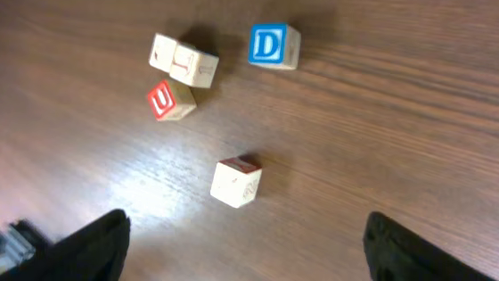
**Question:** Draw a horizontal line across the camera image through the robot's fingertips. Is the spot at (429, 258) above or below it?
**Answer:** below

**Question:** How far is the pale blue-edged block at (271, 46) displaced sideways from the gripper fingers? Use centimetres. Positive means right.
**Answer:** 1.9

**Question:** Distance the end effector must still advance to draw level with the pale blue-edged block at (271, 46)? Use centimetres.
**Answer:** 15.1

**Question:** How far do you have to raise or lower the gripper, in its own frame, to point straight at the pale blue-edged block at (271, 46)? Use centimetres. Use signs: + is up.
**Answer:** 3.0

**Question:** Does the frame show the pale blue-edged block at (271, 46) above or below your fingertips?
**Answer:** above

